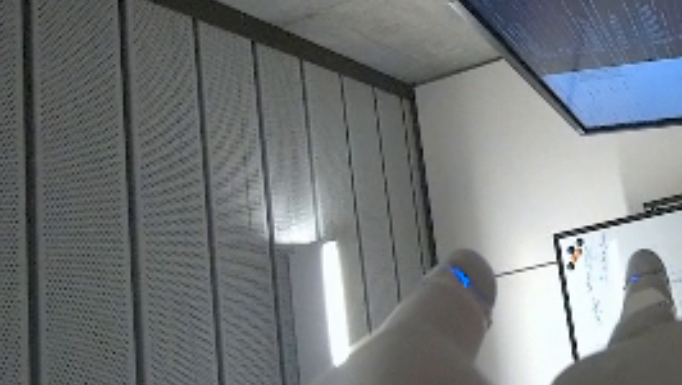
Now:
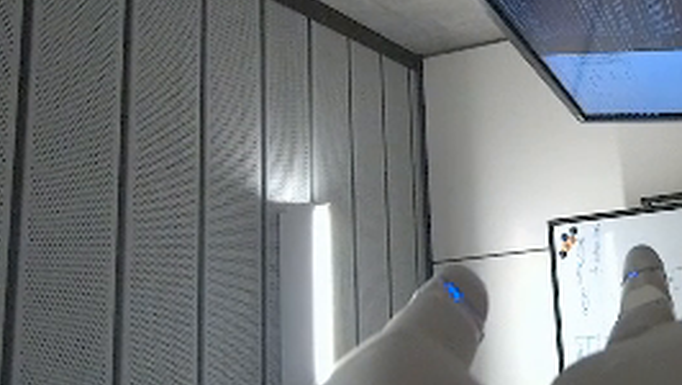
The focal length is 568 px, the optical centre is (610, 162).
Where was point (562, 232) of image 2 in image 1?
[568, 244]
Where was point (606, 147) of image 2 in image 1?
[606, 157]
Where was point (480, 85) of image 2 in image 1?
[474, 107]
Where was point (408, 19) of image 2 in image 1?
[399, 50]
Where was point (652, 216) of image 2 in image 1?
[654, 220]
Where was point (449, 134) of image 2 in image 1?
[448, 159]
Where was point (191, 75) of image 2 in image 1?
[191, 127]
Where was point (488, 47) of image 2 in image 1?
[479, 69]
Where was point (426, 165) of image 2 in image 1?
[428, 192]
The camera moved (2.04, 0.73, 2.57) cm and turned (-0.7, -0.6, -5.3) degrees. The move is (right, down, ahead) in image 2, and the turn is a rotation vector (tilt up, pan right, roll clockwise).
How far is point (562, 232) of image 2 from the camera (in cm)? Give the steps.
Match in image 1: (568, 244)
Lens distortion: small
With the camera's turn undone = (568, 244) rotated by (0.7, 0.6, 5.3) degrees = (567, 233)
Parallax in x = 567 - 562 = 5 px, too small to triangulate
Estimated depth ≈ 213.1 cm
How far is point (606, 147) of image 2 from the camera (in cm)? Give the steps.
Match in image 1: (606, 157)
Lens distortion: small
With the camera's turn undone = (606, 157) rotated by (0.7, 0.6, 5.3) degrees = (613, 150)
Parallax in x = 613 - 606 = 7 px, too small to triangulate
Estimated depth ≈ 233.6 cm
